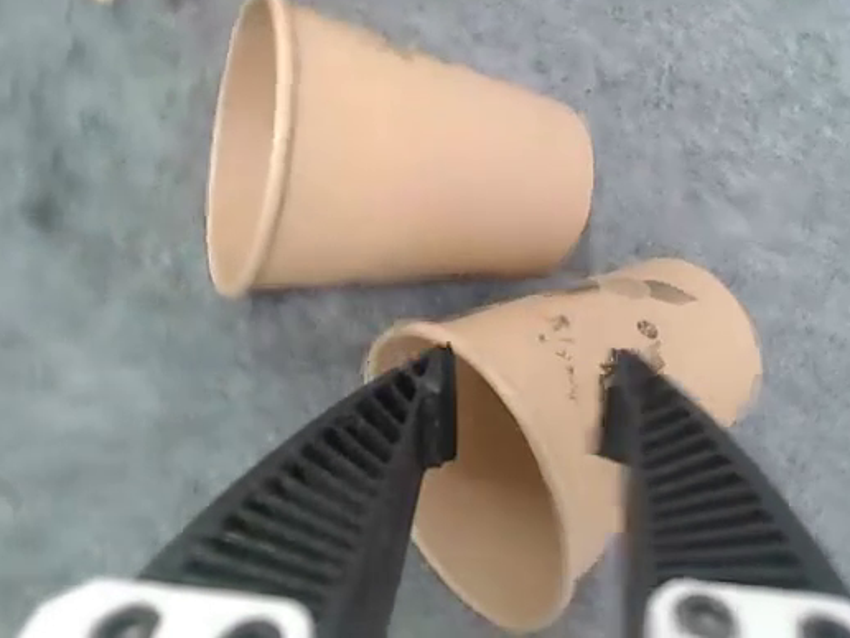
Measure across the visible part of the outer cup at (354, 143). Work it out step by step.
Actual size ~ 10.2 cm
Opposite edges: (213, 143), (590, 143)
Size in pixels = 590 - 213 = 377 px
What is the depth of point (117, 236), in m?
0.196
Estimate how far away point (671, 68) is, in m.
0.301
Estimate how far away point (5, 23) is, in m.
0.203
